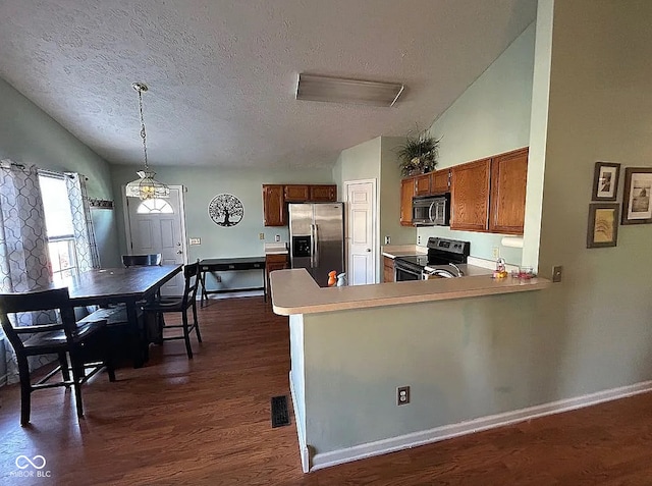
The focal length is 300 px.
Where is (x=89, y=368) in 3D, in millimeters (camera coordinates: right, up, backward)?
(-2206, -1167, -2752)

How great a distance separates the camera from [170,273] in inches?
136

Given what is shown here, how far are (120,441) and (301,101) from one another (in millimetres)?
3347

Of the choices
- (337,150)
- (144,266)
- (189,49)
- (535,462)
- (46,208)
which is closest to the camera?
(535,462)

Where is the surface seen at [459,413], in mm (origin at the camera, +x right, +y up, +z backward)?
(896, -1138, -1977)

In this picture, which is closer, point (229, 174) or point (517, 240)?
point (517, 240)

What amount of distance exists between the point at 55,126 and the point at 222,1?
112 inches

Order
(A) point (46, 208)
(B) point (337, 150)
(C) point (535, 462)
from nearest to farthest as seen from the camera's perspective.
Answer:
(C) point (535, 462), (A) point (46, 208), (B) point (337, 150)

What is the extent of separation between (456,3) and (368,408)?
2.89 metres

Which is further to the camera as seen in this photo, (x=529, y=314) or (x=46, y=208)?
(x=46, y=208)

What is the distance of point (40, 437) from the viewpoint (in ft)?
6.62

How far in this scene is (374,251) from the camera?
4.57 m

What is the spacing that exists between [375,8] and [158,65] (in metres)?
1.87

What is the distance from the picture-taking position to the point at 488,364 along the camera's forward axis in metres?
1.99

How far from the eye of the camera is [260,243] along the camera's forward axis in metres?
5.55

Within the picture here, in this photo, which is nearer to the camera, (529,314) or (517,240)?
(529,314)

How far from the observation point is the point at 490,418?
6.70ft

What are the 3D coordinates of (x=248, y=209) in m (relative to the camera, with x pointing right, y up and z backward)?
(-1.44, 0.62, -5.45)

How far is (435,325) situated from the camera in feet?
6.08

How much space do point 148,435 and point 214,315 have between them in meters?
2.51

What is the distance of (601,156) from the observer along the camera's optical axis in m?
2.03

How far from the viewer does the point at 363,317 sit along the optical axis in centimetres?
173

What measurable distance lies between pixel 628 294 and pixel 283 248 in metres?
4.44
